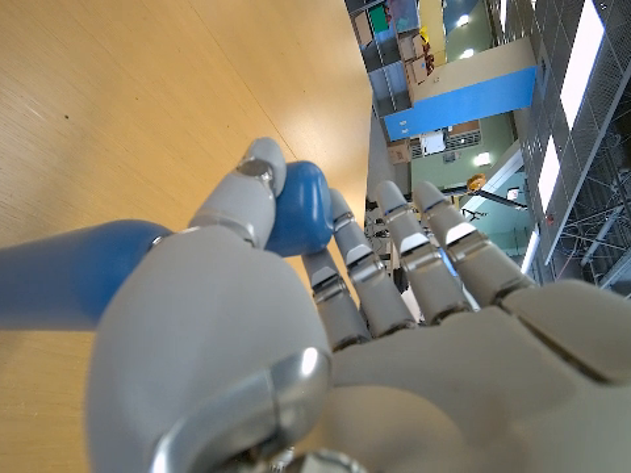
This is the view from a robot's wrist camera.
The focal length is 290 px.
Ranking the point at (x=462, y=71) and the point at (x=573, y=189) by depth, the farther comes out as the point at (x=462, y=71).
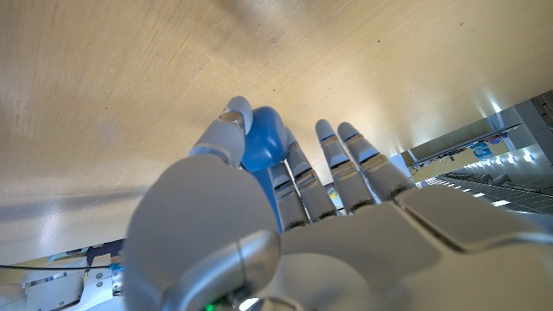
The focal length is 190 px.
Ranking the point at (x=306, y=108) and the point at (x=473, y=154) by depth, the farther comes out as the point at (x=473, y=154).
